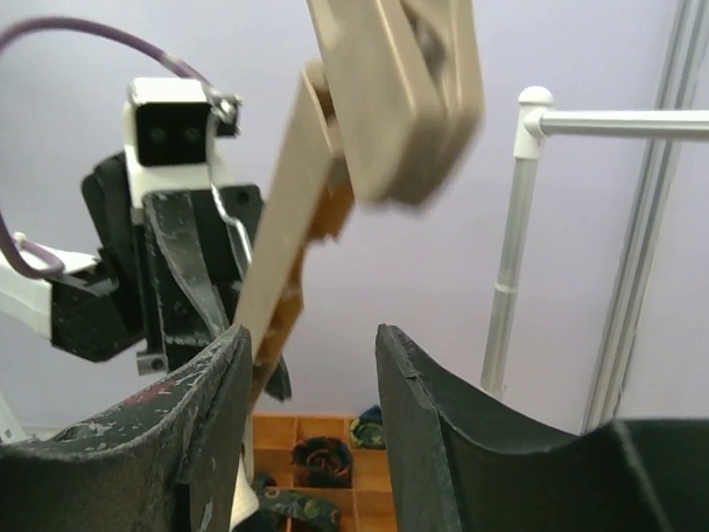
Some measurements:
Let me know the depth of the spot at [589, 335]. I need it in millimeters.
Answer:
Approximately 831 mm.
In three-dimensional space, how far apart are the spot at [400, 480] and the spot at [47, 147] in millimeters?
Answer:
Approximately 753 mm.
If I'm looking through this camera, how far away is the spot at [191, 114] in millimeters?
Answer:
Approximately 259 mm.
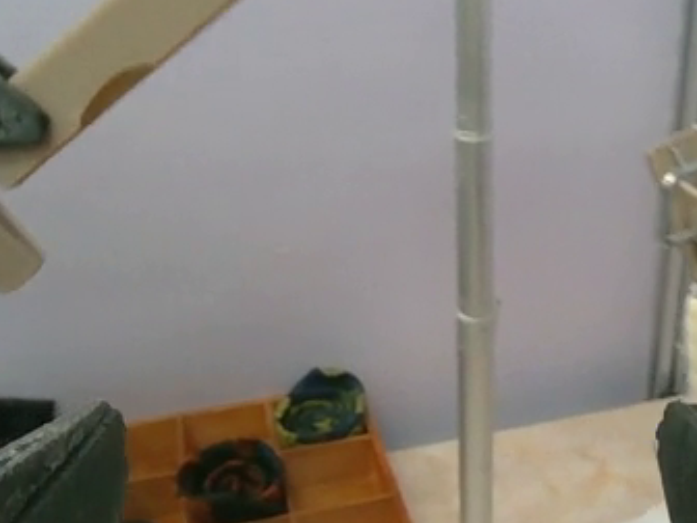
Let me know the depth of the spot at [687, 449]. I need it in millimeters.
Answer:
Approximately 133 mm.
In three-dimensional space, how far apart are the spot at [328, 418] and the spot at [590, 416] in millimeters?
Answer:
Approximately 267 mm.
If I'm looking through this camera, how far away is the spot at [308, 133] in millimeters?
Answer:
Approximately 770 mm.
